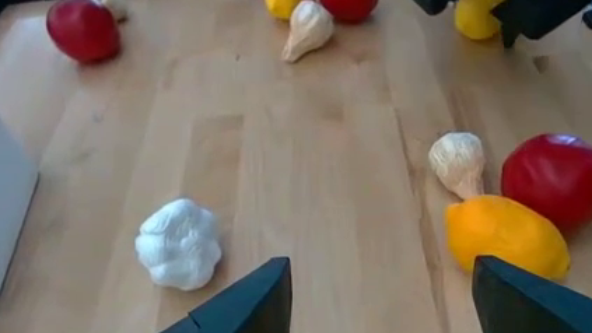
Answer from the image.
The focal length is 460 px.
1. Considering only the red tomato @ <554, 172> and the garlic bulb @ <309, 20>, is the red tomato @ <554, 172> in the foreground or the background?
The foreground
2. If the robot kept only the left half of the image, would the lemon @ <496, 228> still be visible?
No
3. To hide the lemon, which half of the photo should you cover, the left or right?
Right
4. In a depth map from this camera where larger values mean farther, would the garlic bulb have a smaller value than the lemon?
No
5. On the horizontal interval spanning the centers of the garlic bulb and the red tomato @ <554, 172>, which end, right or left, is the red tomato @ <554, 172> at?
Right
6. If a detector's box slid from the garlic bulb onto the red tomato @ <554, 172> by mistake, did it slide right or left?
Right
